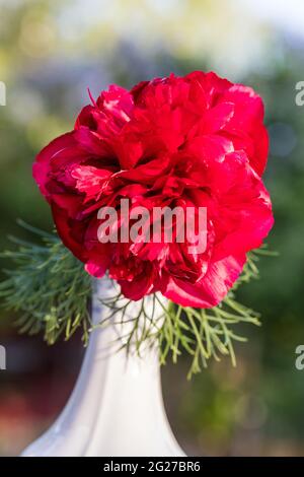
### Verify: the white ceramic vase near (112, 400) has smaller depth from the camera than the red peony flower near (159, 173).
Nope

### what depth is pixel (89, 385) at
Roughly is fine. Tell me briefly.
Its depth is about 42 cm.

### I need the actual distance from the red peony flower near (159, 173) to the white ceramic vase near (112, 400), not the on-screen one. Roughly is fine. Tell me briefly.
roughly 11 cm

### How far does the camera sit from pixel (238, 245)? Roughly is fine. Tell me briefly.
38 cm, roughly.

